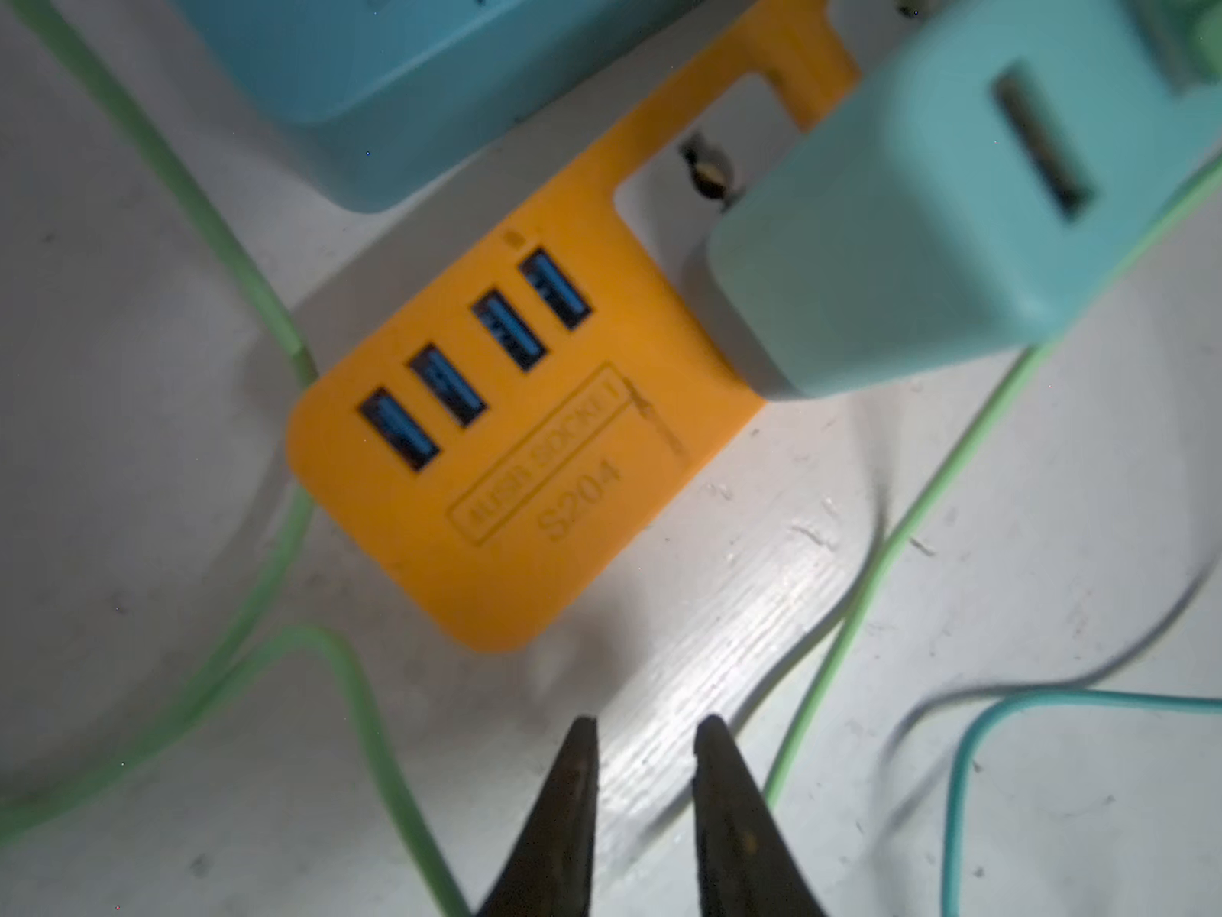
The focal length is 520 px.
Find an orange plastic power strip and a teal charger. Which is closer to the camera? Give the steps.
Orange plastic power strip: at (493, 510), depth ~ 8.2 cm
Teal charger: at (931, 237), depth ~ 5.3 cm
Depths: 5.3 < 8.2
Answer: teal charger
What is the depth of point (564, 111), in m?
0.110
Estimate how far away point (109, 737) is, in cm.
9.7
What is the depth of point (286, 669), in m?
0.103
